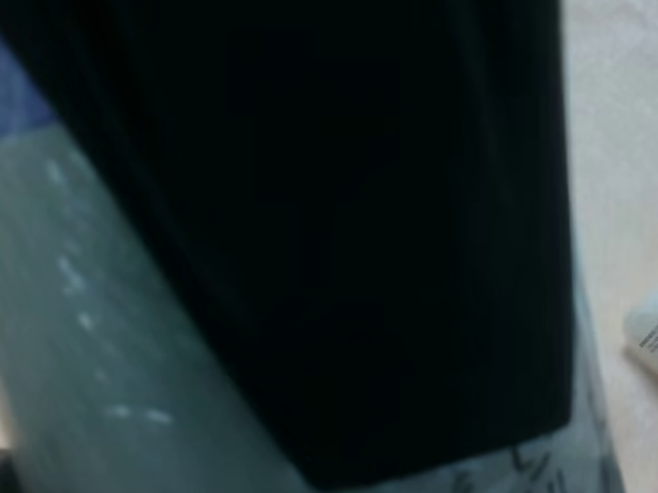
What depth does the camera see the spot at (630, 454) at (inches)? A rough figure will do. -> Roughly 13 inches.
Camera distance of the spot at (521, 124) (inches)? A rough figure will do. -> Looks like 16 inches.
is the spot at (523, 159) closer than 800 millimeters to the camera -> Yes
